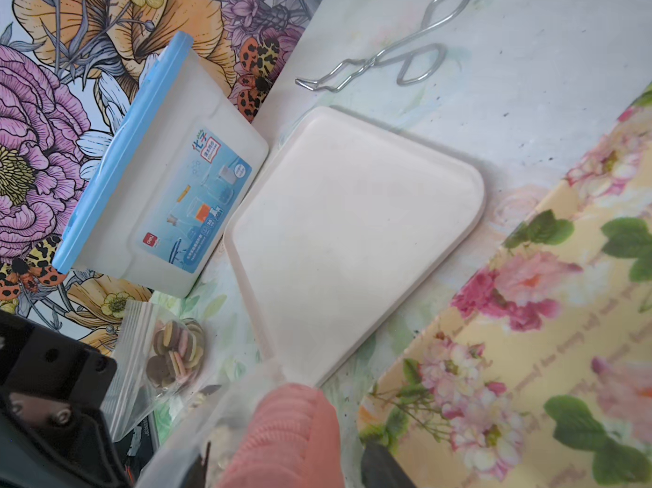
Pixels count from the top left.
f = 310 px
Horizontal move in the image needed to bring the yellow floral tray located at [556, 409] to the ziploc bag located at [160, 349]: left.
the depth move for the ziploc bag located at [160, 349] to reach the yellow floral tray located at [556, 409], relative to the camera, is closer
